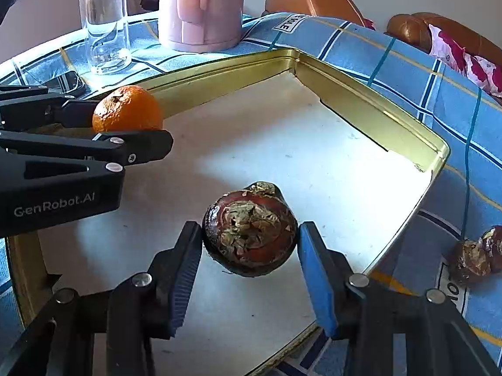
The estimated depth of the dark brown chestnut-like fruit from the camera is 109 mm.
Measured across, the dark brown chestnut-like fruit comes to 41 mm.
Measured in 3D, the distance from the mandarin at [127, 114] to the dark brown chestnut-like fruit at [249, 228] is 94 mm.
